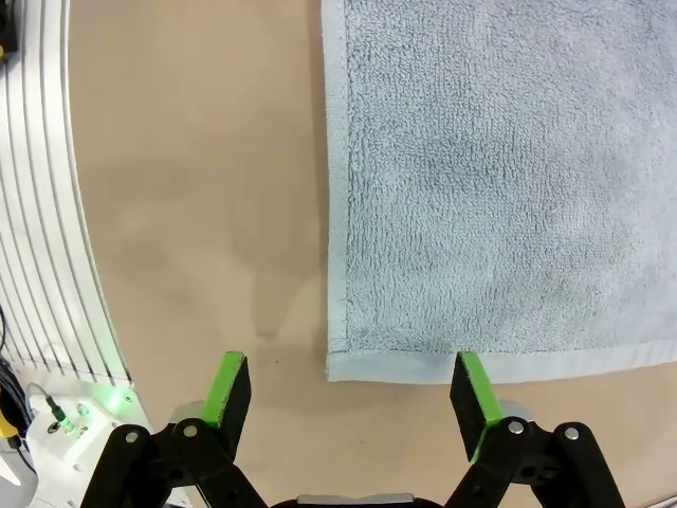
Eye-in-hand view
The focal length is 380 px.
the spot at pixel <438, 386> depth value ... 162 mm
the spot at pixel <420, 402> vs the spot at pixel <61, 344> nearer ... the spot at pixel <420, 402>
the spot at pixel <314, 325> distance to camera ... 153 mm
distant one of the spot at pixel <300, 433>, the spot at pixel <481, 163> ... the spot at pixel <300, 433>
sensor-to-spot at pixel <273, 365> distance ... 163 mm
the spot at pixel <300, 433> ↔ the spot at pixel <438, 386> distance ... 73 mm
